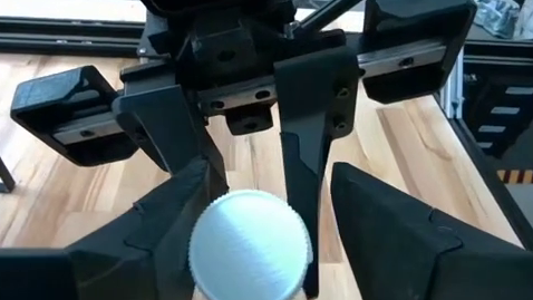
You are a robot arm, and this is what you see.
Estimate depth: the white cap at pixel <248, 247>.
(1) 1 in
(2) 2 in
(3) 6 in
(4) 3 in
(4) 3 in

